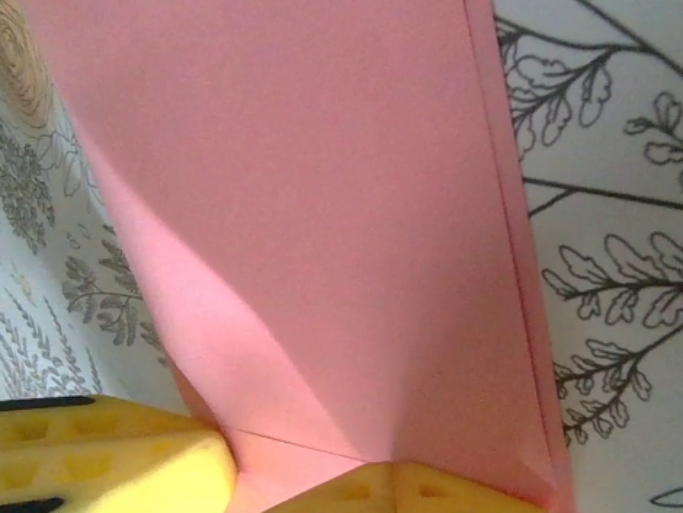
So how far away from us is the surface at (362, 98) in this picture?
7 centimetres
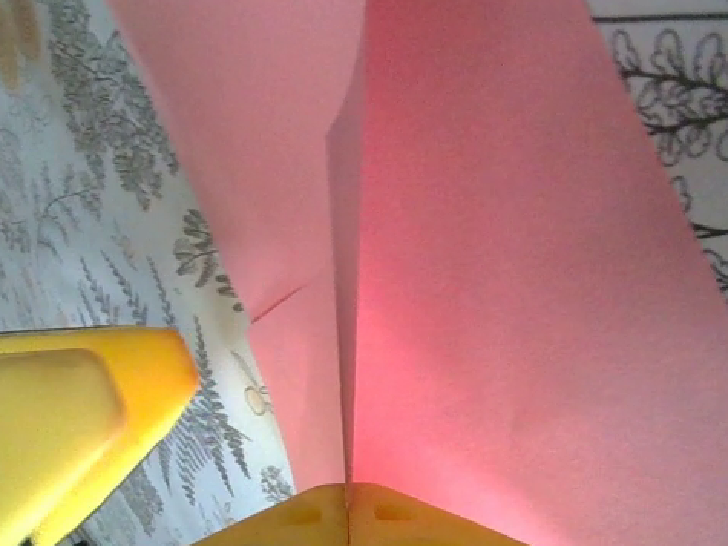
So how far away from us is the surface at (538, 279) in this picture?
8 centimetres
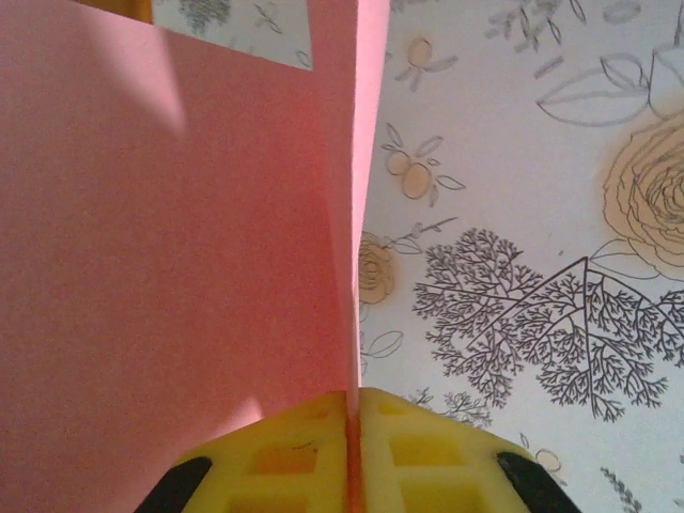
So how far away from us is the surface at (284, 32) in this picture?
18 centimetres
